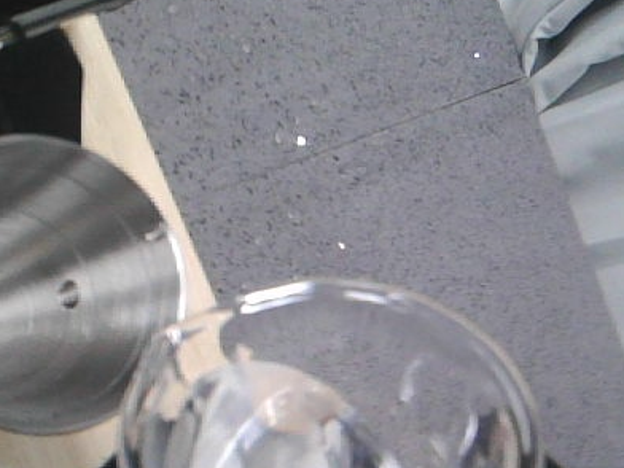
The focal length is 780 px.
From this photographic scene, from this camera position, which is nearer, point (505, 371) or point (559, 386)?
point (505, 371)

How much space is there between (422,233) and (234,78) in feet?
0.47

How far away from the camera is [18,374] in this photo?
13.1 cm

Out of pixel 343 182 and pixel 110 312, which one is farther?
pixel 343 182

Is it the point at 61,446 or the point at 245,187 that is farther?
the point at 245,187

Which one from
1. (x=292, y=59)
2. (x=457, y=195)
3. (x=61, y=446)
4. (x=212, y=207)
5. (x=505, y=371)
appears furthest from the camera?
(x=457, y=195)

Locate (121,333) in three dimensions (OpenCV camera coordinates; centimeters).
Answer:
(-3.3, 1.7, 13.5)

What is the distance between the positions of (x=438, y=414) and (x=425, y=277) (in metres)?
0.34

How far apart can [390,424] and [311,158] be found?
11.70 inches

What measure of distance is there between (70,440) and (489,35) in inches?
15.68

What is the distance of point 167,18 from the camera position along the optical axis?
0.36m

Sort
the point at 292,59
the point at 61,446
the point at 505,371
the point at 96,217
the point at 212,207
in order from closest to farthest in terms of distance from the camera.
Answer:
1. the point at 505,371
2. the point at 96,217
3. the point at 61,446
4. the point at 212,207
5. the point at 292,59

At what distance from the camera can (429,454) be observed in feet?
0.37

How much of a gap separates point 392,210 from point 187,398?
34.1 centimetres

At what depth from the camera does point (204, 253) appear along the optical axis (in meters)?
0.35

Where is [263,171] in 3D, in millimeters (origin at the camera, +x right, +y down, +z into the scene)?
(-23, -30, 379)

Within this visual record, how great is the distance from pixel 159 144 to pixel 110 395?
0.23m

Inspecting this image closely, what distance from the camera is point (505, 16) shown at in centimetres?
55.8

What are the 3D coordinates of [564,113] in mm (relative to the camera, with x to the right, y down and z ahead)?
(178, -85, 550)

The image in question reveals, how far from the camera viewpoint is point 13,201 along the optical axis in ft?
0.42

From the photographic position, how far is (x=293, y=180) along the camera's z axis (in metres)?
0.39

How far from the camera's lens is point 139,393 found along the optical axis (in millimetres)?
98

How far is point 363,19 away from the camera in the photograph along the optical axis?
1.495 ft
